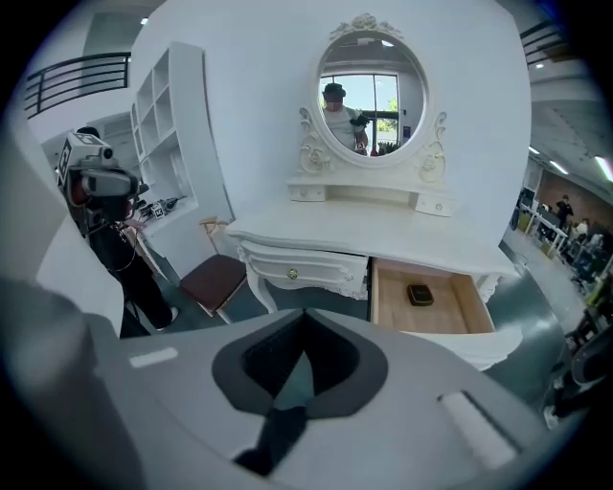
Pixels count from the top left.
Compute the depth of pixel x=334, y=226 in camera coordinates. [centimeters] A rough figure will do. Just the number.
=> 46
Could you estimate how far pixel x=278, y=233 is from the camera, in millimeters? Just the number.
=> 444
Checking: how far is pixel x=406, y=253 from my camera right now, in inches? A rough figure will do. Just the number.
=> 13
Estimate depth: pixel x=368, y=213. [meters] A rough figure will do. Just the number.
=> 0.51
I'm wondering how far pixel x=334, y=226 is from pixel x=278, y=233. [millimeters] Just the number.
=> 181
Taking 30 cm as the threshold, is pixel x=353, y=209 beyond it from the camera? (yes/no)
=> yes
